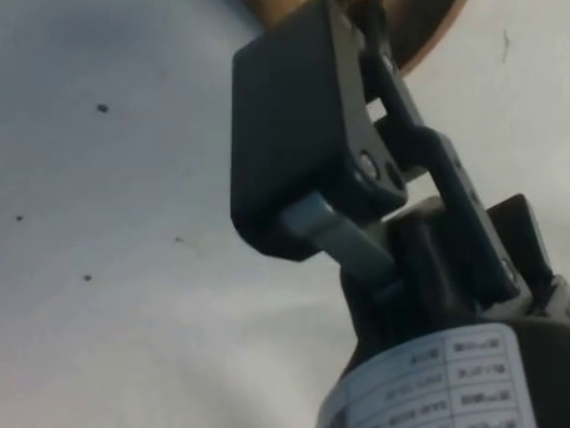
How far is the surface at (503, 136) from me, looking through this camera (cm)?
The depth is 35.5 cm.
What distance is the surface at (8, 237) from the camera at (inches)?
The surface at (8, 237) sits about 12.5 in away.
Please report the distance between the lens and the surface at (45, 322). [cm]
That's 35.6 cm.
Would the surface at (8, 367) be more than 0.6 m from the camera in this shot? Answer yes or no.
no
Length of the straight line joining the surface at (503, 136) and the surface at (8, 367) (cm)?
The distance is about 25.8 cm.
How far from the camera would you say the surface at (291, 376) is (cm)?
The surface at (291, 376) sits about 43.9 cm away.
